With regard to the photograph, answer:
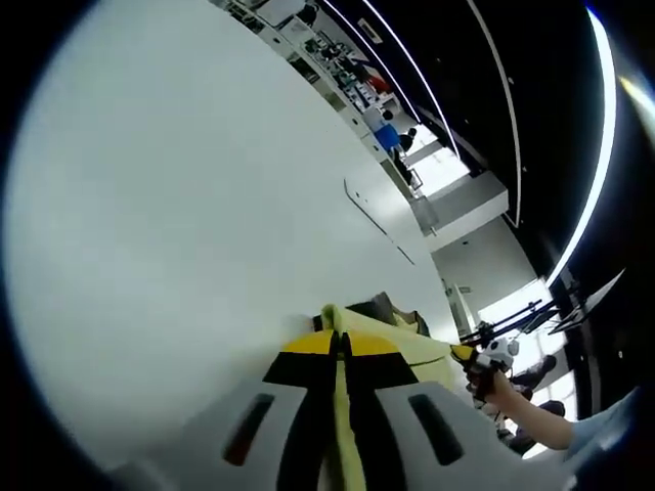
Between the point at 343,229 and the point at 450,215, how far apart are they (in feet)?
14.152

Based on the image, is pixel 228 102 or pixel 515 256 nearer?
pixel 228 102

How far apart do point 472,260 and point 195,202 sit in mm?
5350

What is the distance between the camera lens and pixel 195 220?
10.1cm

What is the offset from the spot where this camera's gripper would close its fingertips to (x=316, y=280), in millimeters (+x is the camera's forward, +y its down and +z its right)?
(45, -19, -14)

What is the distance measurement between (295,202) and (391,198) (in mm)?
549

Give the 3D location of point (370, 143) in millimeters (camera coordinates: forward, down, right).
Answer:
(2152, -1055, 361)

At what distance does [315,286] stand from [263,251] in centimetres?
5.1

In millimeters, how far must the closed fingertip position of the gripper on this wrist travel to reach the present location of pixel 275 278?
47

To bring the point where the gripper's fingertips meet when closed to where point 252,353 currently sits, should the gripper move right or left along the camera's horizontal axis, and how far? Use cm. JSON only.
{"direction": "left", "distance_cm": 4.1}

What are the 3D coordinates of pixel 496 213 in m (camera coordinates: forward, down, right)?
(3.739, -0.609, 3.464)

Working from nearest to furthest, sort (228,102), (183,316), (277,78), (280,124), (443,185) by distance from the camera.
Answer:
(183,316) → (228,102) → (280,124) → (277,78) → (443,185)

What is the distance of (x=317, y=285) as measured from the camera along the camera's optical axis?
167 mm

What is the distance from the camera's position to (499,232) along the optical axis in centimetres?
413.4

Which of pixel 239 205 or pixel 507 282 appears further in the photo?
pixel 507 282

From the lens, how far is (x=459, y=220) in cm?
379.3

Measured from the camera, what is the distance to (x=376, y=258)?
0.306 metres

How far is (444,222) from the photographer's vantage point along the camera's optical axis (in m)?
3.917

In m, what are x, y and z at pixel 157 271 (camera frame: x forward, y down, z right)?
(0.071, 0.014, -0.081)

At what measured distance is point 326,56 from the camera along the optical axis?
367.4cm

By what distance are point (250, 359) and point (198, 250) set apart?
6.2 cm

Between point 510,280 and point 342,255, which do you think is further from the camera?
point 510,280

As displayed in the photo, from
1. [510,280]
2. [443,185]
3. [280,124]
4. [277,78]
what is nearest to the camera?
[280,124]

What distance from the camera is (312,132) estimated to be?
35.4cm

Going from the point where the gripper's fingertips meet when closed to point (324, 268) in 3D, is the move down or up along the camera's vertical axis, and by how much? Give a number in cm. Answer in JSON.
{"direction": "up", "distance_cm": 2.7}

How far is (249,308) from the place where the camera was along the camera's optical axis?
4.20 inches

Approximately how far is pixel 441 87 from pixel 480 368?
5060 millimetres
